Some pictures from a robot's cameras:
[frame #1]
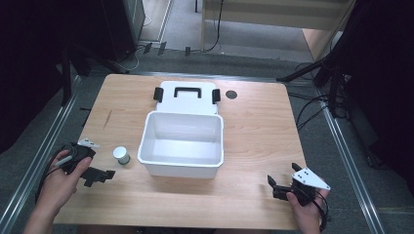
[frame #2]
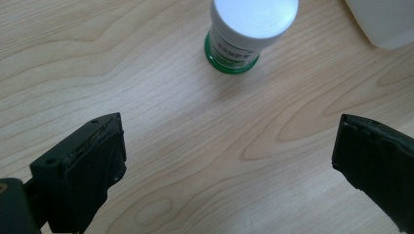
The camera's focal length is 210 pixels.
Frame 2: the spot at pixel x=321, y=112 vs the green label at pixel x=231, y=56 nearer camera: The green label at pixel x=231, y=56.
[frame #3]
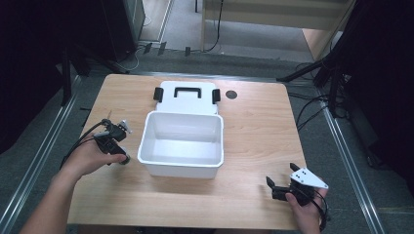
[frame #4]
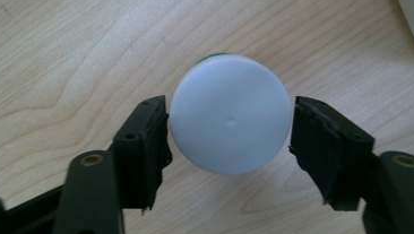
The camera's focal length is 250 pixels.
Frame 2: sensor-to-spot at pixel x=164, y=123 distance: 5.5in.
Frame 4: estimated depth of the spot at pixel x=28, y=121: 5.5in.
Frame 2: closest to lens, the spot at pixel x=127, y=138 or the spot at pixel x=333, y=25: The spot at pixel x=127, y=138.
